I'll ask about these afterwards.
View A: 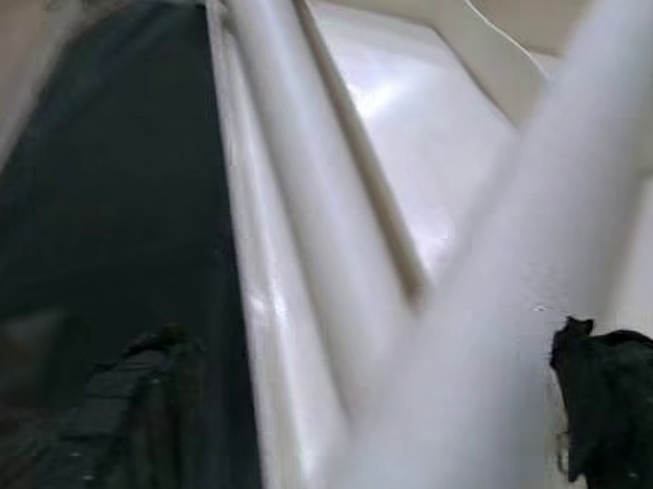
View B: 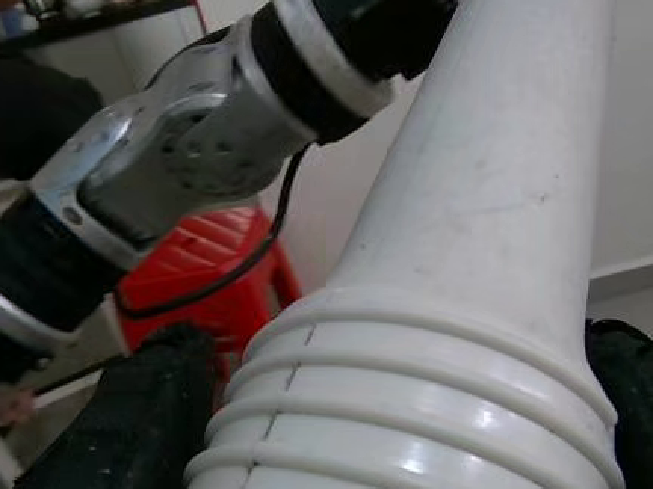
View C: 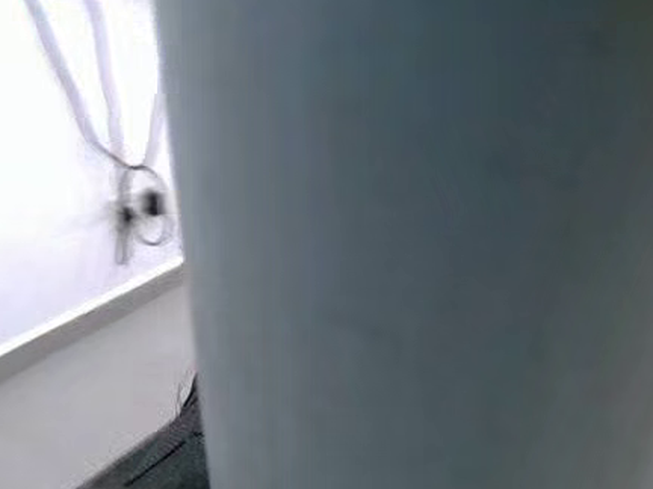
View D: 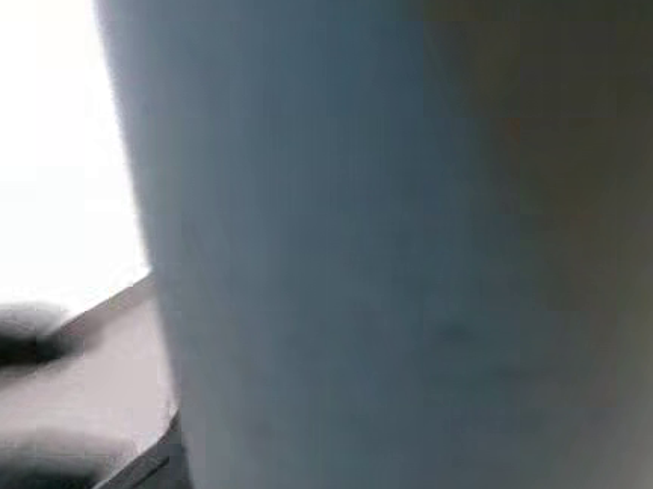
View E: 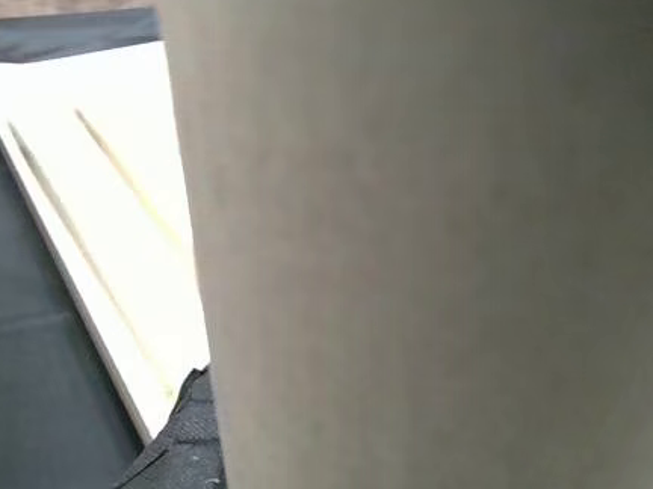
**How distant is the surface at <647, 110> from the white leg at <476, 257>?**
14 mm

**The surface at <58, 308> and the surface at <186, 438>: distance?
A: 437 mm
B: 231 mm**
B

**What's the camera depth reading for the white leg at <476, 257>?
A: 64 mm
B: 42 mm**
B

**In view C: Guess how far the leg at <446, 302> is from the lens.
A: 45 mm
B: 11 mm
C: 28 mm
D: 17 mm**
A

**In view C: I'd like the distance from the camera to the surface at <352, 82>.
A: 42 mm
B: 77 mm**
A

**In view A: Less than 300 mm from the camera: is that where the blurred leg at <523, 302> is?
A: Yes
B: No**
A

